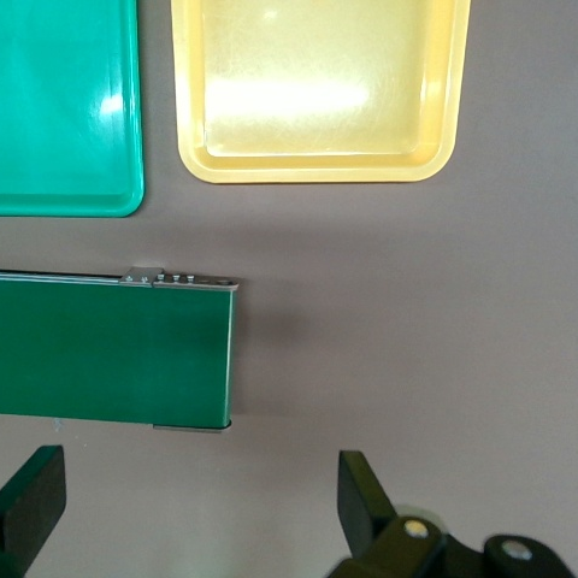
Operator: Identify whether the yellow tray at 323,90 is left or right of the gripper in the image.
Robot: Right, I think.
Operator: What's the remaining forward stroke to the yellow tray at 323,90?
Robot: About 0.319 m, forward only.
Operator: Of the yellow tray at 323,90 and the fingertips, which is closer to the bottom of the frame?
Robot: The fingertips are closer to the bottom edge than the yellow tray at 323,90.
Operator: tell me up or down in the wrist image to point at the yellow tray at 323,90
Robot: Head up to aim at the yellow tray at 323,90.
